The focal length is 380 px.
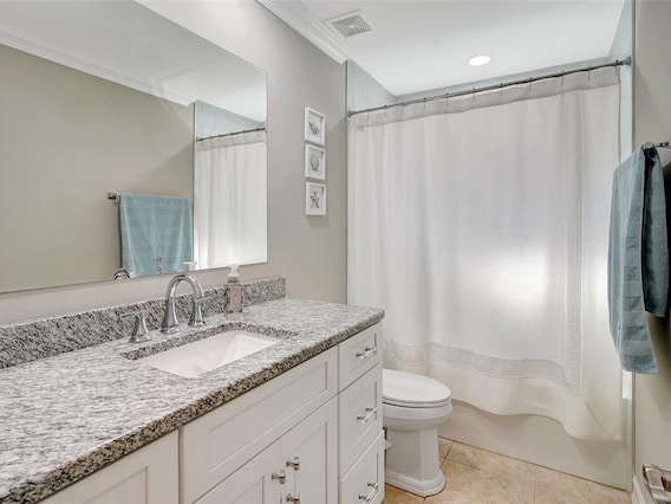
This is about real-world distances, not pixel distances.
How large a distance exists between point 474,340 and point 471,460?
0.68m

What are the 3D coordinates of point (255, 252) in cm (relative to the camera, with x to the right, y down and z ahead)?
(-38, 0, 180)

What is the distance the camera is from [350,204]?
8.29 ft

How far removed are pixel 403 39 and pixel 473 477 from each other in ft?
8.14

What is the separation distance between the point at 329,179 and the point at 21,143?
1565 mm

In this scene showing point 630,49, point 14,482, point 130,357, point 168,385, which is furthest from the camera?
point 630,49

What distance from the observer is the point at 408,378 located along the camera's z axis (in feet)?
6.98

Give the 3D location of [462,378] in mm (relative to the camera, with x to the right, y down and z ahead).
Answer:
(746, 738, 2211)

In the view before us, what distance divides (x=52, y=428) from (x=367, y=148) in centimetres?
218

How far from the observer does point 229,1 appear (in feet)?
5.45

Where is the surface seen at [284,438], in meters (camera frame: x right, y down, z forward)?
(-0.14, 0.51, 1.03)

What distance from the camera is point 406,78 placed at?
281 cm

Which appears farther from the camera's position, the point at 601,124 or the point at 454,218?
the point at 454,218

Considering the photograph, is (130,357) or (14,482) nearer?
(14,482)

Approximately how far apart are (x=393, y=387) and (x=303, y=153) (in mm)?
1368

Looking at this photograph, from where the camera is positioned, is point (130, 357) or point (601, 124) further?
point (601, 124)

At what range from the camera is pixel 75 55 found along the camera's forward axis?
3.74 feet

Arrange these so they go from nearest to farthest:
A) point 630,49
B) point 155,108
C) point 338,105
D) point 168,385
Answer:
1. point 168,385
2. point 155,108
3. point 630,49
4. point 338,105

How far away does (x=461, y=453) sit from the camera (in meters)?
2.21

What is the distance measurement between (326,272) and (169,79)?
1.33 m

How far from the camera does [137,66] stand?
1.31 meters

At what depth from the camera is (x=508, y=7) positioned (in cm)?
194

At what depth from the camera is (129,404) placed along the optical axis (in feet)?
2.47
